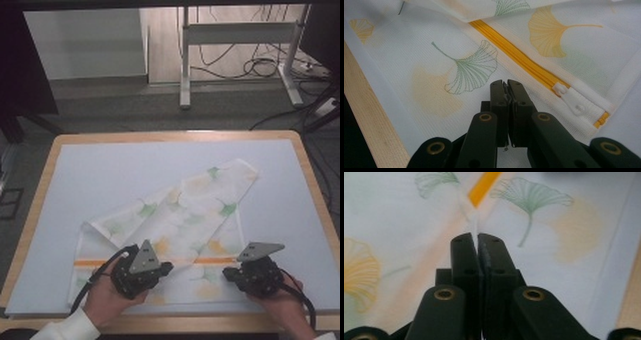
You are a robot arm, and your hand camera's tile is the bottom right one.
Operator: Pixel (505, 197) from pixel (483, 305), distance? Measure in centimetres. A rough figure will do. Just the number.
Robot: 11
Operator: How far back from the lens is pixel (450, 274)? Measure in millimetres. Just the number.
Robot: 96
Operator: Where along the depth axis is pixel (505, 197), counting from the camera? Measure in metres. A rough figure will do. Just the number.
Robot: 0.18
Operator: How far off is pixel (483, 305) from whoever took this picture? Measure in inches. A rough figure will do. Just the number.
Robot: 4
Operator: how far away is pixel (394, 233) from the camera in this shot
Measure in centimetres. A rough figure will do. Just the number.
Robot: 16
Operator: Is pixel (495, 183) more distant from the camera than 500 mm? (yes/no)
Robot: no
